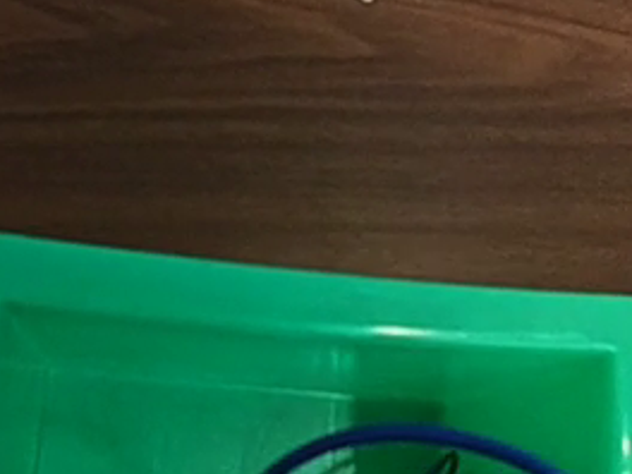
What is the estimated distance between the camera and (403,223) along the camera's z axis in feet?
0.71

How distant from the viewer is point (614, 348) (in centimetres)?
13.3

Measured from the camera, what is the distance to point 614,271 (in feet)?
0.76

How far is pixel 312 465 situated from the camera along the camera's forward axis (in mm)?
191

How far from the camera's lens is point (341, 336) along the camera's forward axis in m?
0.12

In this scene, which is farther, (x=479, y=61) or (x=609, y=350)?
(x=479, y=61)

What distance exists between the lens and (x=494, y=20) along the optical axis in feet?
0.80

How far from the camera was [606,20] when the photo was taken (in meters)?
0.26

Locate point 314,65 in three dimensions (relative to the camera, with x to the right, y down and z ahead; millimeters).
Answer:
(0, -48, 225)

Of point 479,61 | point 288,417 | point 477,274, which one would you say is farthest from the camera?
point 479,61

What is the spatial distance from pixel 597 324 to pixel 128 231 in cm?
11.7

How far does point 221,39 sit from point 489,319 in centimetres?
12.7

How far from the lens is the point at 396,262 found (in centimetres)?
21.4

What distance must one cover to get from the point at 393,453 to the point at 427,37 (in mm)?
121

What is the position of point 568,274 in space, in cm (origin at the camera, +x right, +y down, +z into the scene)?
(7.3, 1.1, 22.6)

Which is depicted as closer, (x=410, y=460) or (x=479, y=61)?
(x=410, y=460)

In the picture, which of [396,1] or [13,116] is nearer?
[13,116]

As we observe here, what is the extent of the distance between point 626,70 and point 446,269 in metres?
0.10

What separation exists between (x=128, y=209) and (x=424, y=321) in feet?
0.33

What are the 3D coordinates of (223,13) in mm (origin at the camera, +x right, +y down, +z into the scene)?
(-26, -64, 223)

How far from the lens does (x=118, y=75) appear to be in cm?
21.1

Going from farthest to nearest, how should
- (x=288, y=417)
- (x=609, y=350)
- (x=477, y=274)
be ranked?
(x=477, y=274)
(x=288, y=417)
(x=609, y=350)
